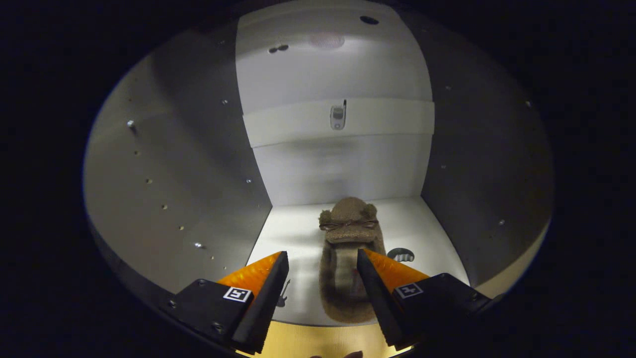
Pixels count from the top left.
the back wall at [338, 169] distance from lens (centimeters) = 31
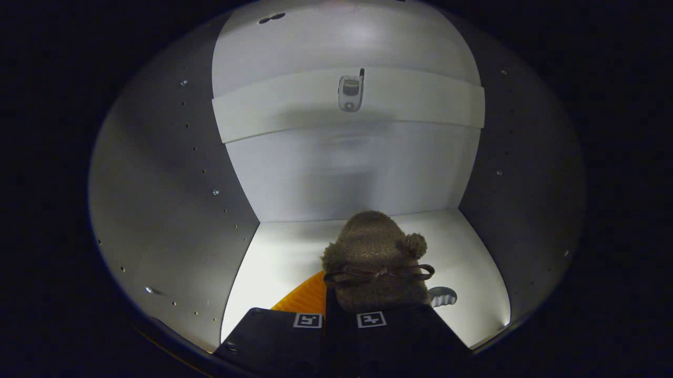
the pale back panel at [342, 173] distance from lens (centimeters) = 21
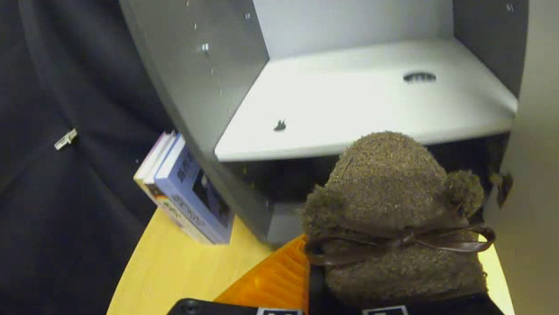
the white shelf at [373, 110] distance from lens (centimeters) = 30
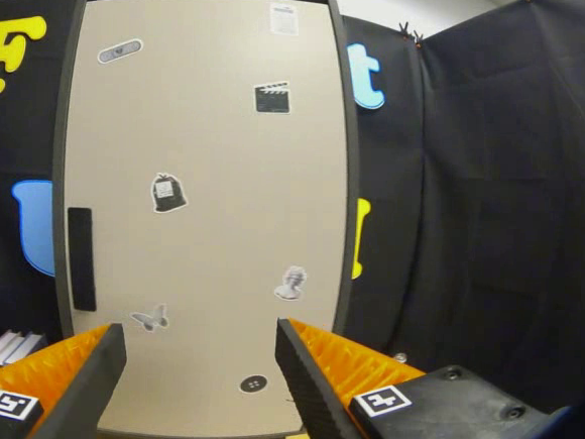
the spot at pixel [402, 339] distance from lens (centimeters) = 113
